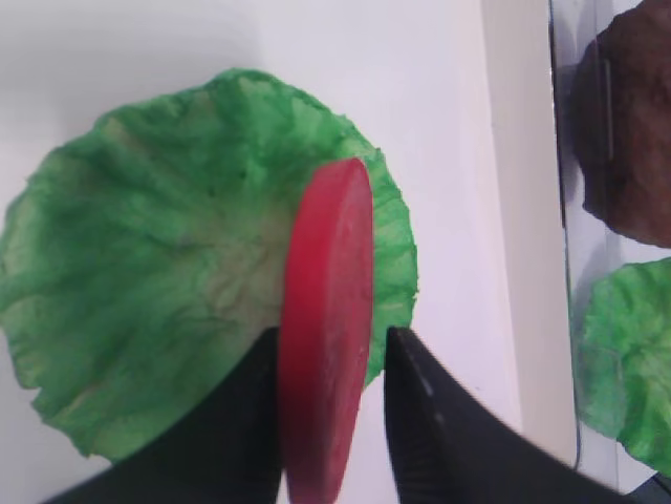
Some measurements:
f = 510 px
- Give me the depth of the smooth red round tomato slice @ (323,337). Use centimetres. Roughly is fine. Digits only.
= 9
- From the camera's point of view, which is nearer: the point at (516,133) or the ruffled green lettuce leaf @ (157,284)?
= ruffled green lettuce leaf @ (157,284)
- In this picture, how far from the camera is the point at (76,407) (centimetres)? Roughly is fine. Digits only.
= 13
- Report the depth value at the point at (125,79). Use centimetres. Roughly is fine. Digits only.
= 14
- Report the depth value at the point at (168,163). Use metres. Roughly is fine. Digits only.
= 0.13
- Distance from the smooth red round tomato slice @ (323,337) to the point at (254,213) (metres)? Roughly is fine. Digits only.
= 0.07
